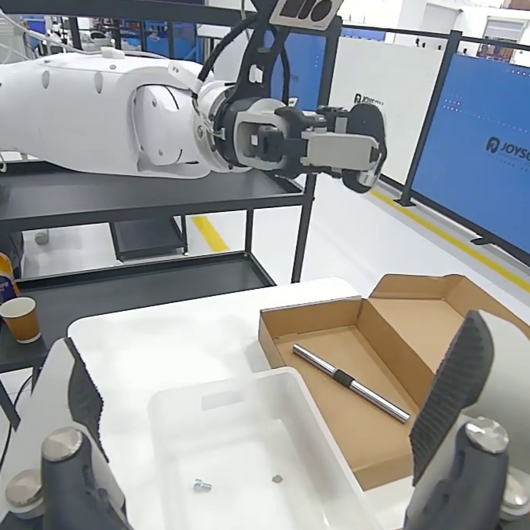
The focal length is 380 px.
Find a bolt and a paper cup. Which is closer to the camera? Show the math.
Bolt: pixel (484, 433), depth ≈ 7.8 cm
Paper cup: pixel (20, 312), depth ≈ 77.3 cm
Compare the depths: 7.8 < 77.3
Closer: bolt
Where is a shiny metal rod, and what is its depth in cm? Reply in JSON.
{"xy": [312, 359], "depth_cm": 62.2}
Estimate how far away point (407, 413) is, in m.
0.56
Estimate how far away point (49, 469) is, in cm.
7.4
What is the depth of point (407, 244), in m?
2.13
